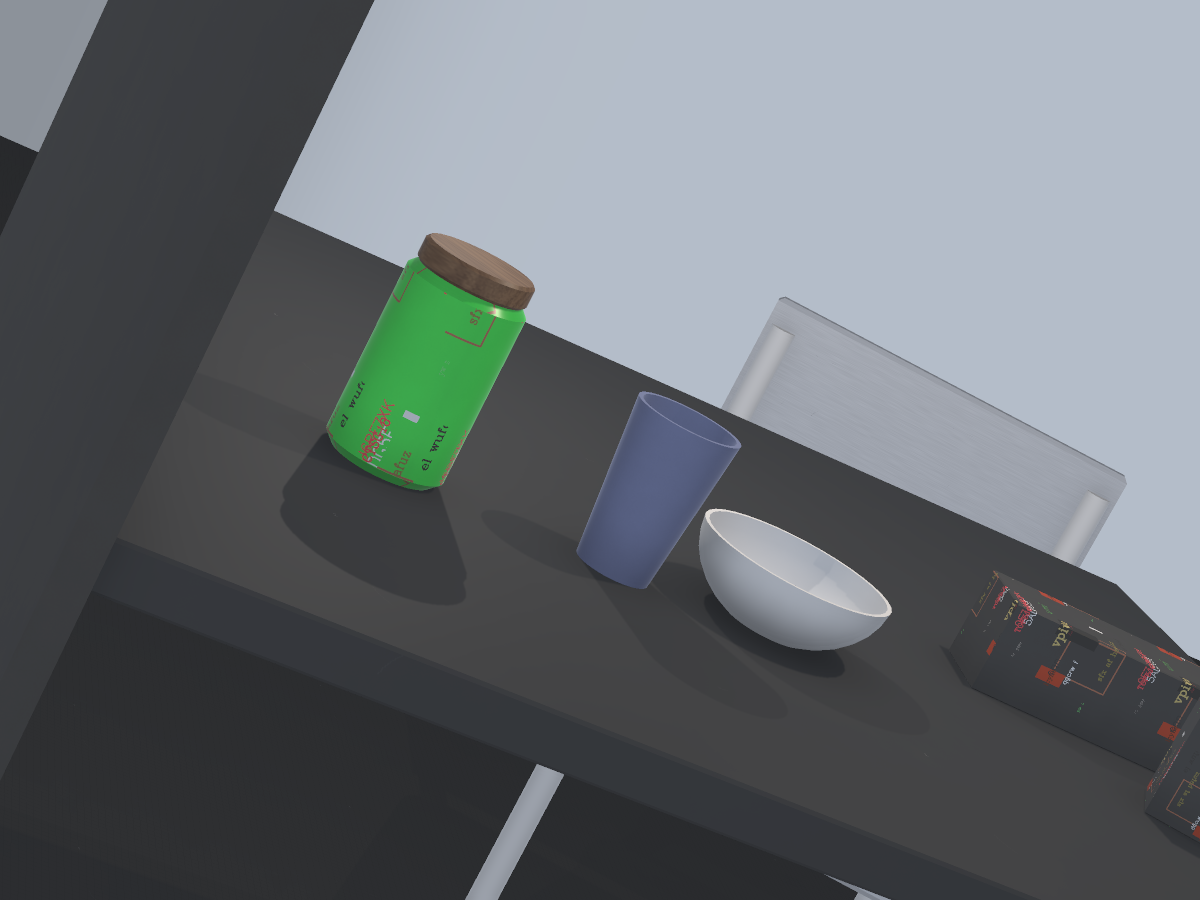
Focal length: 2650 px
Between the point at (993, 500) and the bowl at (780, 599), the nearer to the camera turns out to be the bowl at (780, 599).
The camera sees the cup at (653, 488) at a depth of five feet.
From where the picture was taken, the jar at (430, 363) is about five feet away.
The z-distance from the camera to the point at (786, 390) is nine feet.
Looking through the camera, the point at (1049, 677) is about six feet away.
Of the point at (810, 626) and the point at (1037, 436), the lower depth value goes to the point at (810, 626).
